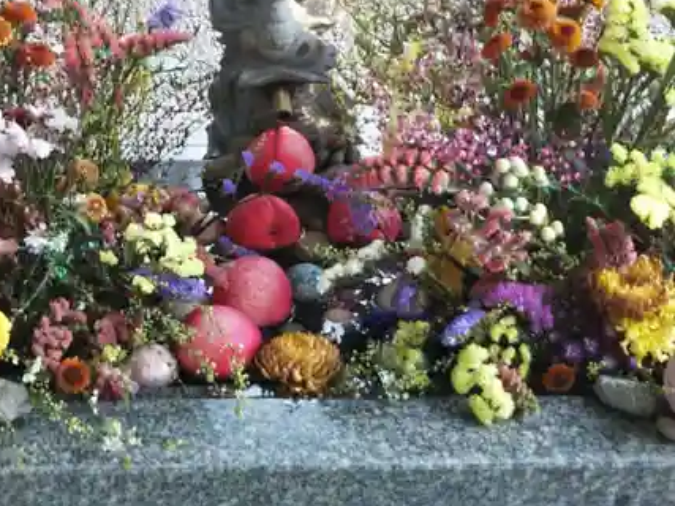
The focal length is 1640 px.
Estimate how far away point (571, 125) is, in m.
1.878
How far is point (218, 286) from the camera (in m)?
1.882
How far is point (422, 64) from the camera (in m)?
1.899
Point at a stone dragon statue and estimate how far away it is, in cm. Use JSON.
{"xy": [272, 19], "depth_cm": 200.8}
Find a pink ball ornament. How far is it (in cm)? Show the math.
Pixel: (218, 342)
Endpoints: (177, 358), (256, 326)
Size in pixels = sqrt((256 - 177)**2 + (358 - 326)**2) = 85 px
Physical size ~ 9.4 cm
Depth = focal length * physical size / size in pixels = 1640 * 9.4 / 85 = 181.4 cm
